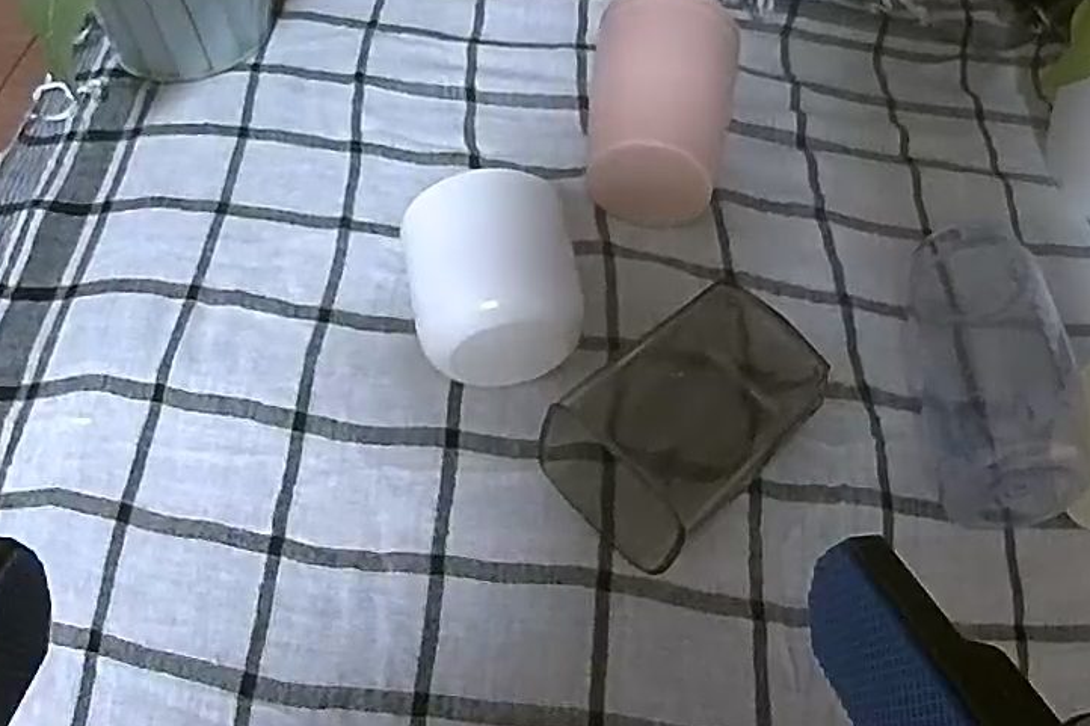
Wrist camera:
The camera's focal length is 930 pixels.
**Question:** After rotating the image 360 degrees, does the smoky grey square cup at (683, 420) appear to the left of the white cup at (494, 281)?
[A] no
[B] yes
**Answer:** [A]

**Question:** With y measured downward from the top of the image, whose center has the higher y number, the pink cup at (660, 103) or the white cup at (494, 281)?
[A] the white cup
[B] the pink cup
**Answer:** [A]

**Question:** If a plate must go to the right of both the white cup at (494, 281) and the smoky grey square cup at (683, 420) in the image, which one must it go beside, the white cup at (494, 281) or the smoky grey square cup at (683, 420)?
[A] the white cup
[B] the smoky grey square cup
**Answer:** [B]

